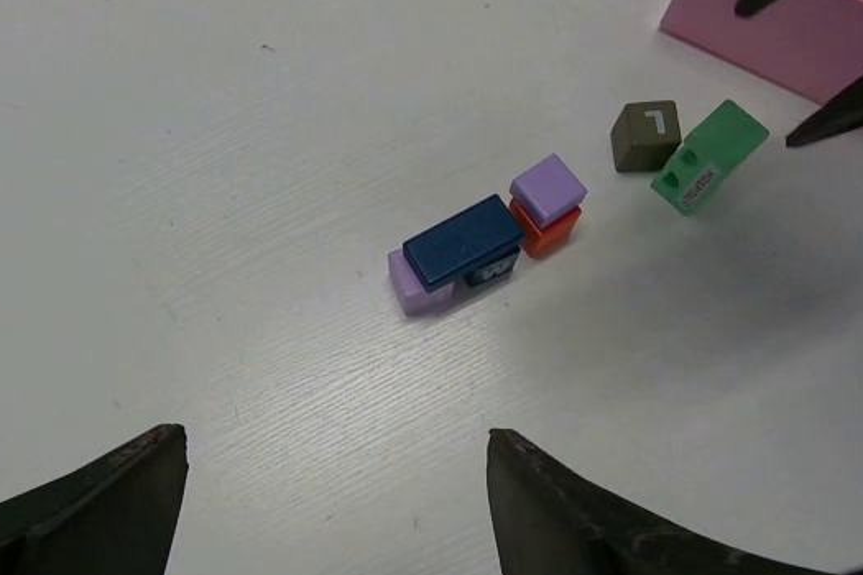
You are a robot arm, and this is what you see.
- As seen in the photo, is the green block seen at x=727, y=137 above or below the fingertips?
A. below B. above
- B
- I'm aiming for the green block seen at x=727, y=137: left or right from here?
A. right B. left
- A
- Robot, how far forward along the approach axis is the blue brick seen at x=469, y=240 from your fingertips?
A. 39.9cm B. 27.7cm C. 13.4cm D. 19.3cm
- D
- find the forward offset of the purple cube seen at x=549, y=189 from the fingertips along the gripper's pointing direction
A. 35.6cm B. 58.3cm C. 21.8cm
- C
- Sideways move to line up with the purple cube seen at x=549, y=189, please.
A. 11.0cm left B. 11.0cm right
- B
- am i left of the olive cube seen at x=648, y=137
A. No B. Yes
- B
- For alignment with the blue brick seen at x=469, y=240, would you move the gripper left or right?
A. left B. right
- B
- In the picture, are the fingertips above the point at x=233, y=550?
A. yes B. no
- A
